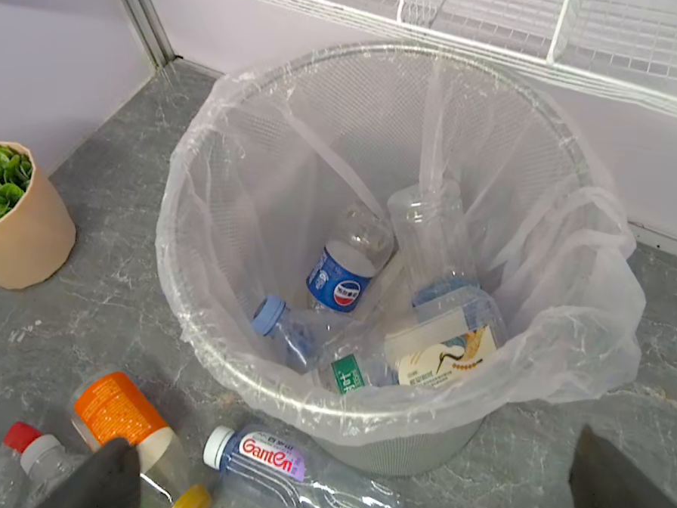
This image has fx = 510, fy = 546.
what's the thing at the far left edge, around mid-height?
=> It's a green plant in a tan pot.
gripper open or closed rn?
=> open
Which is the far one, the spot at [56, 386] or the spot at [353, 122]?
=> the spot at [56, 386]
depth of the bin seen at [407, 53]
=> 37.1 cm
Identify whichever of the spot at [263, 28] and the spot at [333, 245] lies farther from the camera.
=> the spot at [263, 28]
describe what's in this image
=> A round mesh trash bin with a clear plastic liner holds several empty plastic bottles, with more bottles lying on the grey floor in front and a potted plant to the left.
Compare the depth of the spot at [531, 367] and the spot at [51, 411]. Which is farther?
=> the spot at [51, 411]
